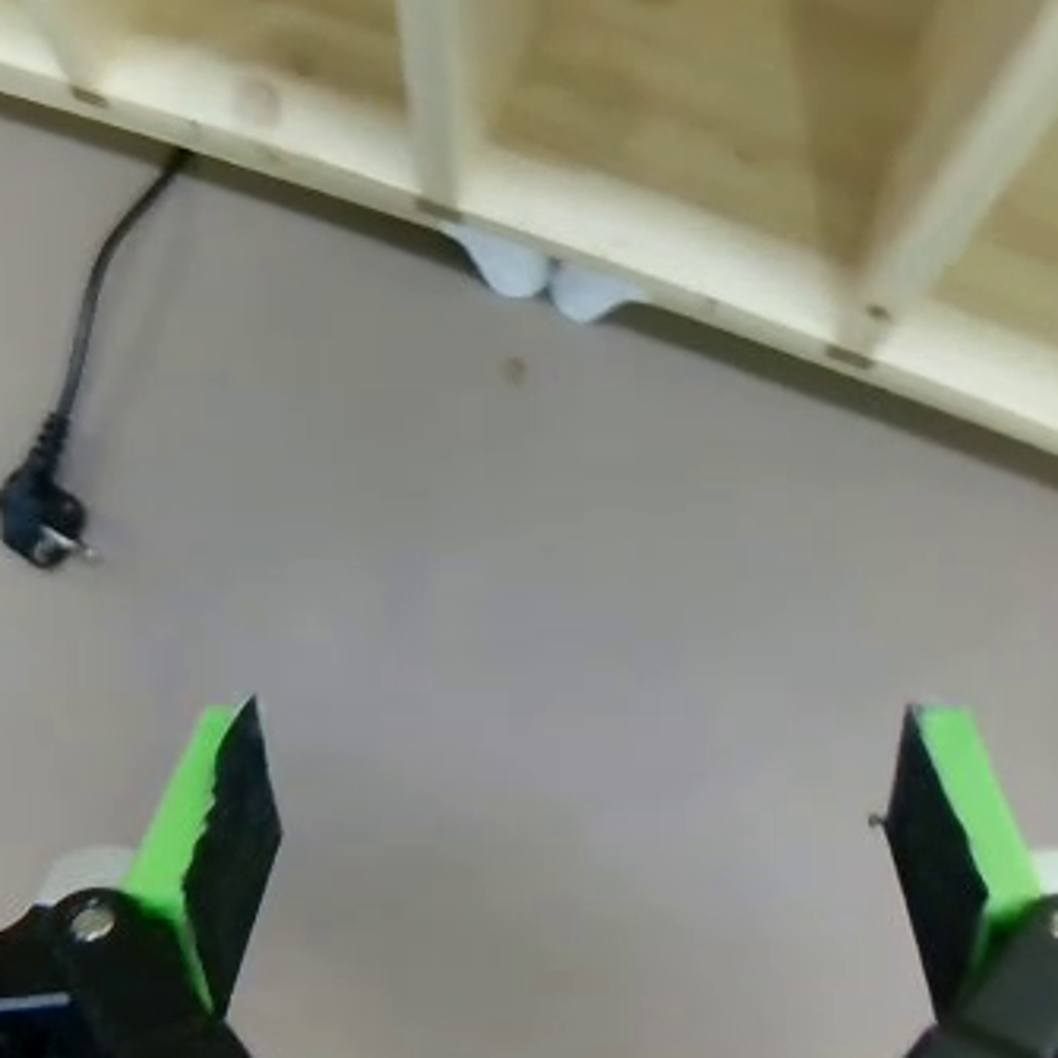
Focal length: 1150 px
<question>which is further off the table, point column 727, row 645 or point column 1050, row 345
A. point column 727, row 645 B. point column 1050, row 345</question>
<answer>B. point column 1050, row 345</answer>
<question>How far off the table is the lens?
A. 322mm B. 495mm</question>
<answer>B. 495mm</answer>
